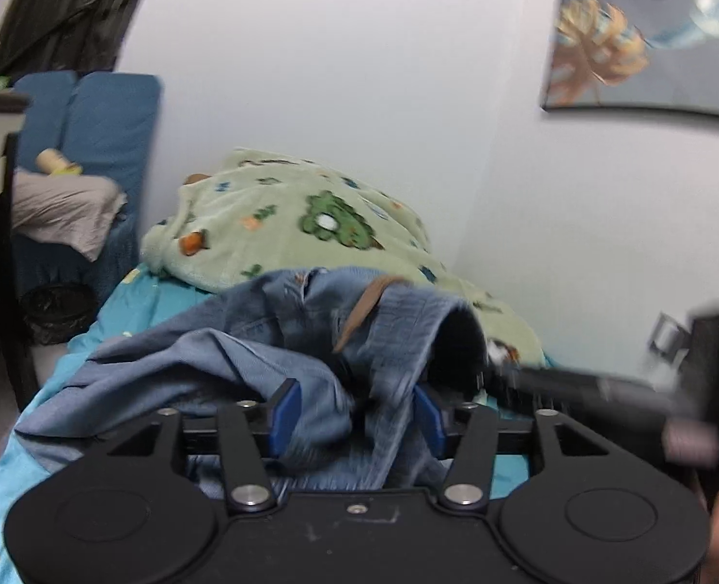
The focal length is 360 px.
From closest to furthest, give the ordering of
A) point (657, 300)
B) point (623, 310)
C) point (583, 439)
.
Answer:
point (583, 439) < point (657, 300) < point (623, 310)

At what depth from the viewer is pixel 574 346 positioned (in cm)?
82.4

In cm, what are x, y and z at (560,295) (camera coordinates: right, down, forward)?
(56.5, 0.6, 90.5)

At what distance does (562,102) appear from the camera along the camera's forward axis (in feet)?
2.96

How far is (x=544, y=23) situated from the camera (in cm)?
96.6

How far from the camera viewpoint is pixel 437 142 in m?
1.26

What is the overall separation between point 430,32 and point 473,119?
39.1 cm

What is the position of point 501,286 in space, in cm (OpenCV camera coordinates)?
(48.2, -2.0, 115.8)

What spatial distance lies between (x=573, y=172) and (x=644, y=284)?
0.42m

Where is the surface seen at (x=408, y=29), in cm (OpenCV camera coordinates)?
(18.2, -97.6, 107.1)

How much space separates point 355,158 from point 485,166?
53.4cm

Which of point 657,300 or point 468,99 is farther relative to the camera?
point 468,99

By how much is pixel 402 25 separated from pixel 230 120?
0.72 metres

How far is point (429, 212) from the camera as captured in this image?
1.36 meters

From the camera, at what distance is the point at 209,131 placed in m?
1.05

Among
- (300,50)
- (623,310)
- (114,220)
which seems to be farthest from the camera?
(300,50)

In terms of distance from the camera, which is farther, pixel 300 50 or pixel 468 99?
pixel 468 99

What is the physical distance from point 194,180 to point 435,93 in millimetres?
914

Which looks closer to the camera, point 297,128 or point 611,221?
point 611,221

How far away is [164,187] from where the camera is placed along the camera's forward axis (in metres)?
1.08

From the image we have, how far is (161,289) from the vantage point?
1.937 ft

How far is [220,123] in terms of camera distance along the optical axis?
105.4cm

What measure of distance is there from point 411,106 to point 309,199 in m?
0.69
